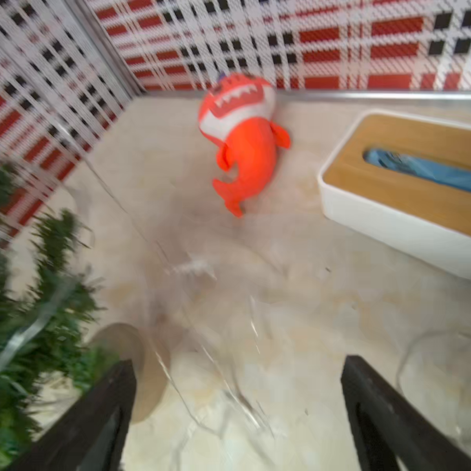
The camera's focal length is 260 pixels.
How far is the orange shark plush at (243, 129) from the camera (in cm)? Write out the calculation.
Actual span ≈ 17.9 cm
Edge pixels: (231, 74), (258, 193)
Span in pixels = √((258 − 231)² + (193 − 74)²) = 122 px
Distance from the camera = focal length × actual span / span in pixels = 260 × 17.9 / 122 = 38.1 cm
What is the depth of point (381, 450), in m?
0.079
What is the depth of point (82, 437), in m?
0.069
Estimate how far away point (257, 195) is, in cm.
40.1
